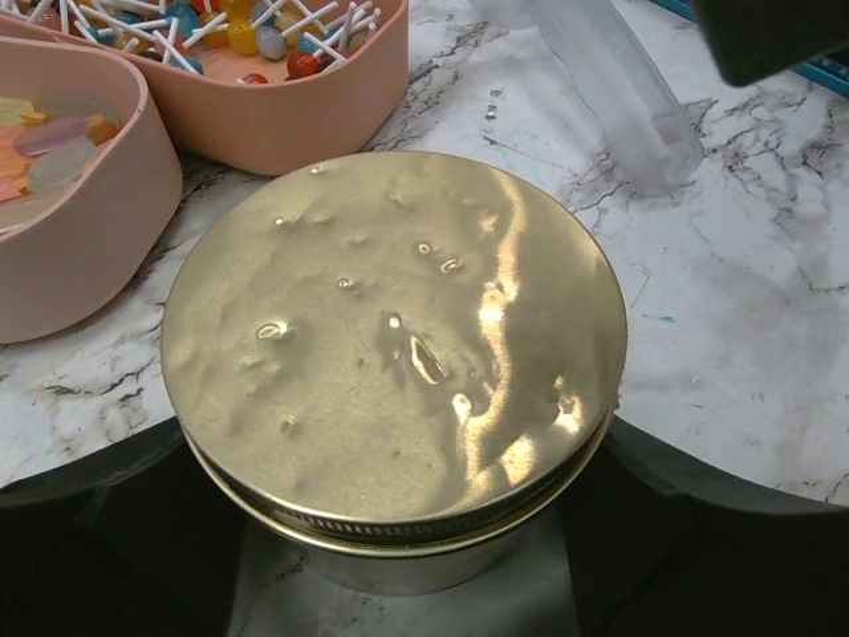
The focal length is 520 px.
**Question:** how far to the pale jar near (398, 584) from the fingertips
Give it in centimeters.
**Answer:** That's about 5 cm.

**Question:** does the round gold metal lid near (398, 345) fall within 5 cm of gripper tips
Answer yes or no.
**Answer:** no

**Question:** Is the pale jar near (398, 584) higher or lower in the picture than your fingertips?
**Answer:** The pale jar near (398, 584) is lower in the picture.

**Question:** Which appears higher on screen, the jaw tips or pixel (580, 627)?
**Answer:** In the image, the jaw tips appear higher than pixel (580, 627).

